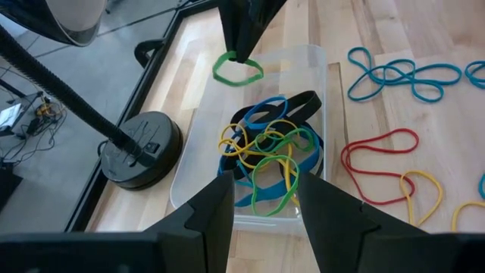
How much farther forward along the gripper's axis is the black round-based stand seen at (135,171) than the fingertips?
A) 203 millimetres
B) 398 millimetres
A)
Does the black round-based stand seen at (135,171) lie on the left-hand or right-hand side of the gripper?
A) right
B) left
B)
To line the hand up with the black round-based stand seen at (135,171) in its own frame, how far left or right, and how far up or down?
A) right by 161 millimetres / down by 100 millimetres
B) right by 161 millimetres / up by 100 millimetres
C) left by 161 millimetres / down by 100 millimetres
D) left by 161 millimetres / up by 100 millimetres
C)
